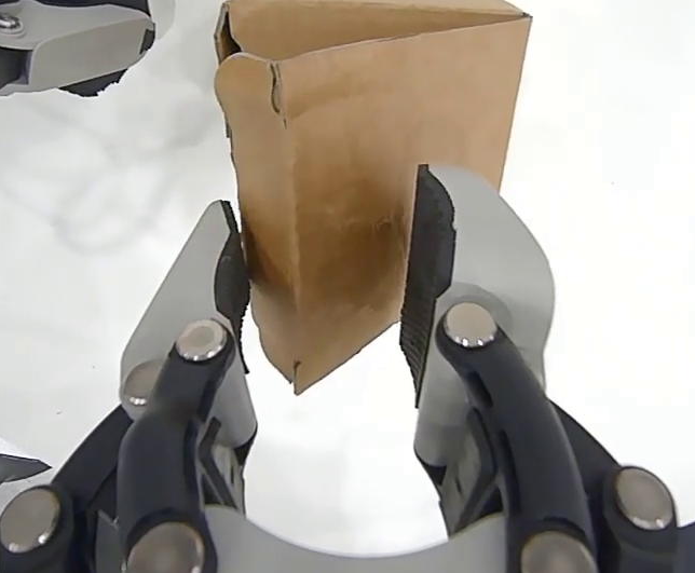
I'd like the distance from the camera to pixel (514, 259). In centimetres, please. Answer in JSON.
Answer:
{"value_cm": 9.8}
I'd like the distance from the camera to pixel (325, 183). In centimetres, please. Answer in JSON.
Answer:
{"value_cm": 11.3}
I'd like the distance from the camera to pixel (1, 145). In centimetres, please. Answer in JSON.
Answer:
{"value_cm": 23.5}
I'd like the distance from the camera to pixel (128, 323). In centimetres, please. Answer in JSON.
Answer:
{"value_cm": 30.0}
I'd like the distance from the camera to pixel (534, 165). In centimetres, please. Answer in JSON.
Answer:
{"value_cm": 23.6}
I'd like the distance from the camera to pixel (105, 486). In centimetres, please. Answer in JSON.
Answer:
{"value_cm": 8.2}
